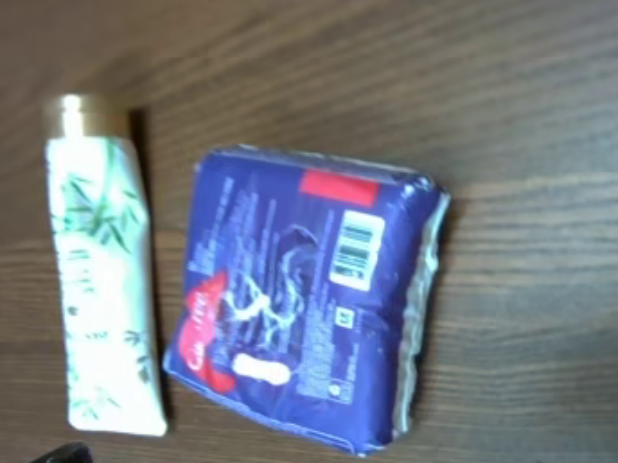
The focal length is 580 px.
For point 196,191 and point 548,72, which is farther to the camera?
point 196,191

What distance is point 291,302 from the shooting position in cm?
27.1

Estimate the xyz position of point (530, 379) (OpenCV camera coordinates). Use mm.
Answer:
(109, 73, 272)

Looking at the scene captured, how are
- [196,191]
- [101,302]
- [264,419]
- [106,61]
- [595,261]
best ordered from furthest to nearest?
[106,61] → [101,302] → [196,191] → [264,419] → [595,261]

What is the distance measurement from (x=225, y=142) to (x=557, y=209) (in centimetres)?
20.3

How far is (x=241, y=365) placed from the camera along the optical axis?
0.28 m

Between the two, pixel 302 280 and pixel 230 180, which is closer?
pixel 302 280

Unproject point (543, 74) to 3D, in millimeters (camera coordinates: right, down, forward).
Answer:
(115, -77, 278)

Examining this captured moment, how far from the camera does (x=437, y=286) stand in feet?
0.98

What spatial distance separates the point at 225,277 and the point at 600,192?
7.24 inches

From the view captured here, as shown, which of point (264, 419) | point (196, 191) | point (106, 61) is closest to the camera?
point (264, 419)

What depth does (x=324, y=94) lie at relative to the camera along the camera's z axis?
33.8 cm

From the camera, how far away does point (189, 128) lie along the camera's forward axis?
386 millimetres

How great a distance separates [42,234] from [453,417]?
0.33 metres

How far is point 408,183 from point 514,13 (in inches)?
4.31

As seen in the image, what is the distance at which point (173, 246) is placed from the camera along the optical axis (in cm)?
38.8

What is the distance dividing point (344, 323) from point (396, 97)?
0.428ft

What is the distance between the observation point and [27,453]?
44.8 cm

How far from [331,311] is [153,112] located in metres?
0.21

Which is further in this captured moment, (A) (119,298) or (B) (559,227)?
(A) (119,298)

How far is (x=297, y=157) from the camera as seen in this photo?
11.60 inches

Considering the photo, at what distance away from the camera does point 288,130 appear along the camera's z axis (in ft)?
1.14

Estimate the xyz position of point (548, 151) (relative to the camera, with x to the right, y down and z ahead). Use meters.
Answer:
(0.117, -0.039, 0.274)
